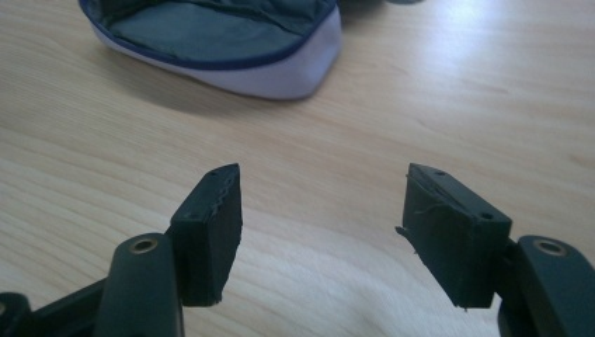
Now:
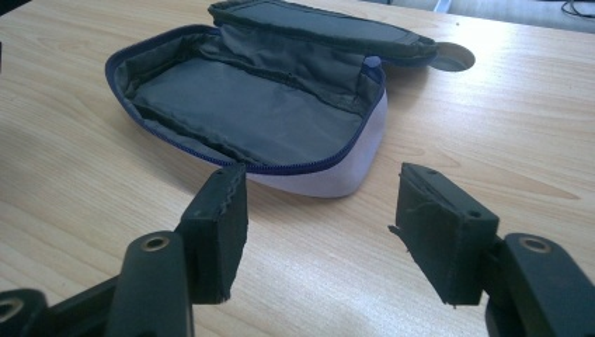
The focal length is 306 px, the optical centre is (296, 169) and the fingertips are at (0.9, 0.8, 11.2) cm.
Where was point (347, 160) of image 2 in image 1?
[300, 59]
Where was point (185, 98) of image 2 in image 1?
[158, 31]
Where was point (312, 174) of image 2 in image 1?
[266, 68]
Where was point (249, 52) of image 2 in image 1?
out of view
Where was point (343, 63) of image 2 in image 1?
out of view
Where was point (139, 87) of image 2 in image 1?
[113, 24]
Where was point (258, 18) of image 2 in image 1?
out of view
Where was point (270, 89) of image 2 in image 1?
[237, 23]
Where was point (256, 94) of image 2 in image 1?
[223, 27]
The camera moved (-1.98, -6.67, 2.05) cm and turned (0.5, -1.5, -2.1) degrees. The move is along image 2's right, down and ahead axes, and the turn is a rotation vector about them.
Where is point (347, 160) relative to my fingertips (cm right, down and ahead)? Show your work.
Match in image 1: (300, 59)
Lens distortion: small
With the camera's turn undone = (300, 59) rotated by (-0.5, 1.5, 2.1) degrees = (312, 62)
Disparity in y = 62 - 160 = -98 px
Pixels from centre = 62 - 169 = -107 px
Depth = (focal length × move down - pixels from centre × move ahead) / disparity = (306 × (-6.67) - (-107) × 2.05) / (-98) = (-2041.02 - (-219.35)) / (-98) = -1821.67 / (-98) = 18.6 cm
Right of the camera = (x - centre x) × depth / focal length = (347 - 296) × 18.6 / 306 = 3.1 cm
Down from the camera = (y - centre y) × depth / focal length = (160 - 169) × 18.6 / 306 = -0.5 cm
Offset = (right, down, depth) - fingertips = (3.1, -0.5, 18.6) - (0.9, 0.8, 11.2) = (2.2, -1.3, 7.4) cm
Would the fingertips close on that exact spot? no
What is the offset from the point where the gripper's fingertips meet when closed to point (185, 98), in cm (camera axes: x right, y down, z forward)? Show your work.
Match in image 1: (158, 31)
Lens distortion: small
With the camera's turn undone = (158, 31) rotated by (-0.5, 1.5, 2.1) degrees = (173, 31)
Disparity in y = 31 - 98 = -67 px
Pixels from centre = 31 - 169 = -138 px
Depth = (focal length × move down - pixels from centre × move ahead) / disparity = (306 × (-6.67) - (-138) × 2.05) / (-67) = (-2041.02 - (-282.9)) / (-67) = -1758.12 / (-67) = 26.2 cm
Right of the camera = (x - centre x) × depth / focal length = (185 - 296) × 26.2 / 306 = -9.5 cm
Down from the camera = (y - centre y) × depth / focal length = (98 - 169) × 26.2 / 306 = -6.1 cm
Offset = (right, down, depth) - fingertips = (-9.5, -6.1, 26.2) - (0.9, 0.8, 11.2) = (-10.4, -6.9, 15.0) cm
Would the fingertips close on that exact spot? no
